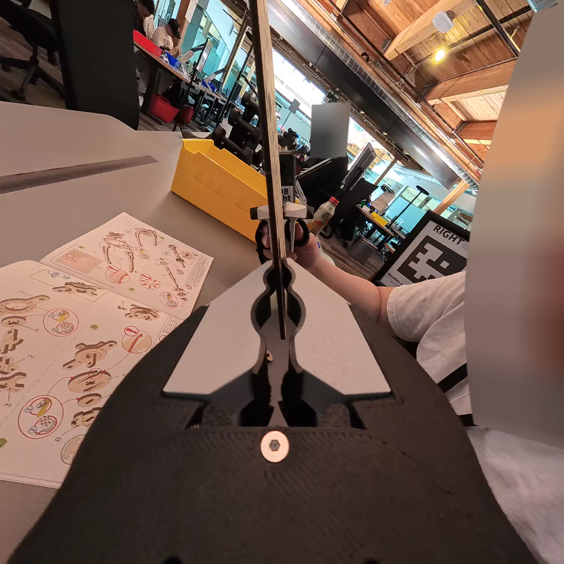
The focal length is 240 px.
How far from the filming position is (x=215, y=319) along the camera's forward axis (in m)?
0.089

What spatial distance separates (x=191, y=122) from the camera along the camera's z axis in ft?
15.922

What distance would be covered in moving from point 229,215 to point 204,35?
6.596 metres

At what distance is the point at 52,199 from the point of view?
28.5 cm

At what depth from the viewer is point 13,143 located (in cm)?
31.9

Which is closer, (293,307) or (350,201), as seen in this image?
(293,307)

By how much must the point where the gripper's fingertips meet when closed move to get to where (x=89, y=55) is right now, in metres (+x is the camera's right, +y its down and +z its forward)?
(-0.531, -0.612, 0.501)

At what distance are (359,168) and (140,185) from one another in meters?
1.725

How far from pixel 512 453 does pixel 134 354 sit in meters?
0.395

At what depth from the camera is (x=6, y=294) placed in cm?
16.8

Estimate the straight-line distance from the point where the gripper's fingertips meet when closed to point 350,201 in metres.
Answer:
2.301

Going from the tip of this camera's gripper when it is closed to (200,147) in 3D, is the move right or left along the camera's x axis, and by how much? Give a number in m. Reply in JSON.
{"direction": "left", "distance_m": 0.188}

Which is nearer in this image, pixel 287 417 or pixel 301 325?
pixel 301 325

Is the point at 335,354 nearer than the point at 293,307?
Yes

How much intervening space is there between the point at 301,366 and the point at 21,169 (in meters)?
0.428

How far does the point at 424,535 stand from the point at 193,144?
1.996 feet

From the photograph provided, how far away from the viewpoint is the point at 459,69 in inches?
156.90

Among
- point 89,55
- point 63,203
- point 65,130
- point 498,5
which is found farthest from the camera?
point 498,5

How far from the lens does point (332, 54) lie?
4.817 m

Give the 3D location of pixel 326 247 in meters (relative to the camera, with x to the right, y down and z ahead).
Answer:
(0.737, -0.581, 3.947)

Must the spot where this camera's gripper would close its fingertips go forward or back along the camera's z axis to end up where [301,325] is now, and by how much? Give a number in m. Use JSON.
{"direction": "back", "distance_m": 0.066}

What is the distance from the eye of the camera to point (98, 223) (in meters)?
0.300

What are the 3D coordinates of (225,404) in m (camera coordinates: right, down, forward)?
(-0.016, 0.034, 0.067)

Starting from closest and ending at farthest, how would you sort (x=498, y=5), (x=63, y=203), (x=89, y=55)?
(x=63, y=203), (x=89, y=55), (x=498, y=5)

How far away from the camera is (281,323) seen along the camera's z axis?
0.141 metres

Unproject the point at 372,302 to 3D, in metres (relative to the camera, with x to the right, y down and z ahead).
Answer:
(0.191, 0.043, 0.498)

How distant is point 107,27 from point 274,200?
107.5 cm
